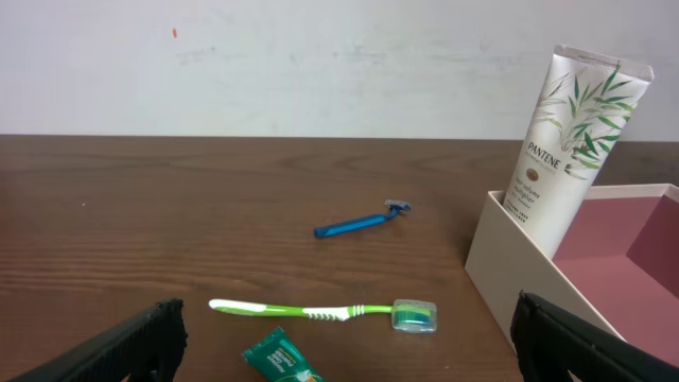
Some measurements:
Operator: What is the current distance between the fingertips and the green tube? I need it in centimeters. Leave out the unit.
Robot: 18.3
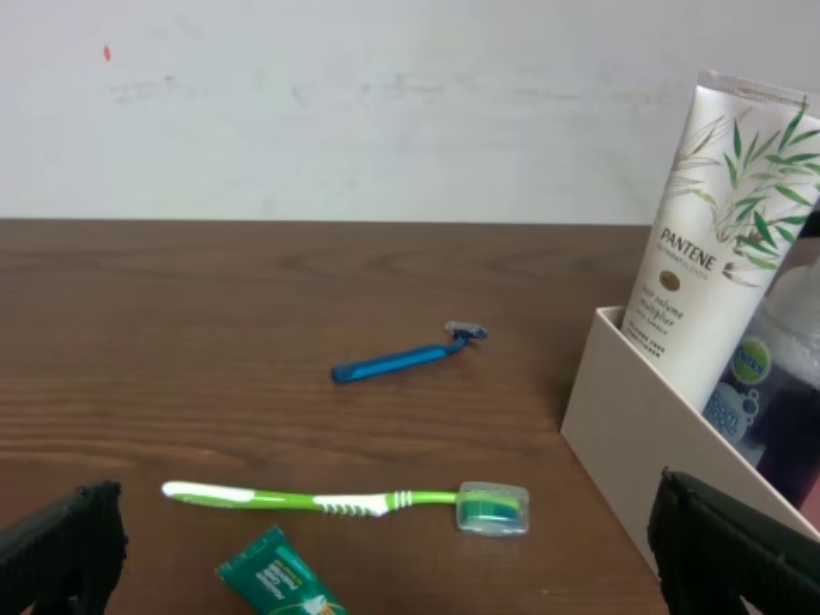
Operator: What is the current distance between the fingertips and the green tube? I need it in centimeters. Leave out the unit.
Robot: 18.6
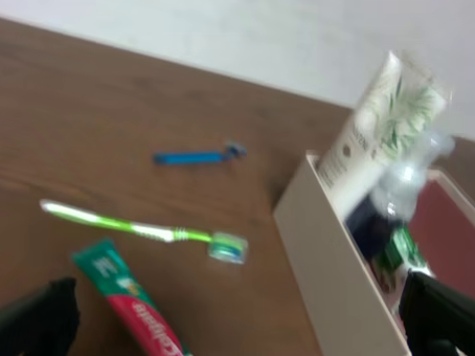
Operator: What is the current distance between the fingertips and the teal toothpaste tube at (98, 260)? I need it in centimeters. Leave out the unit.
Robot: 21.9
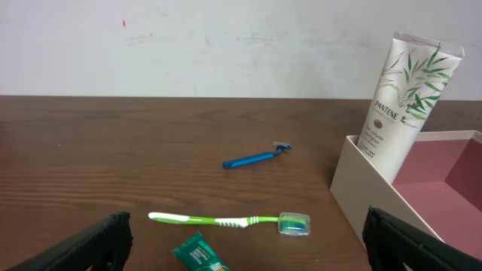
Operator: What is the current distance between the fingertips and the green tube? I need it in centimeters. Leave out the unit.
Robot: 18.3
